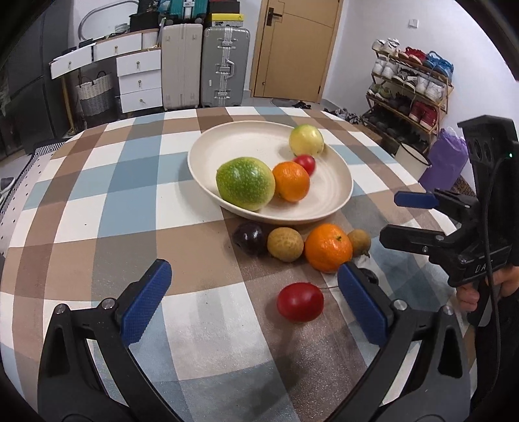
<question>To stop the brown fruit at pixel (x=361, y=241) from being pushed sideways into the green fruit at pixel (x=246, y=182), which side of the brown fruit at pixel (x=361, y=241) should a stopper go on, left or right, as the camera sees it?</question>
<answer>left</answer>
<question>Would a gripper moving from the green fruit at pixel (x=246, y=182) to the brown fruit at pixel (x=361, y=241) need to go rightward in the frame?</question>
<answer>yes</answer>
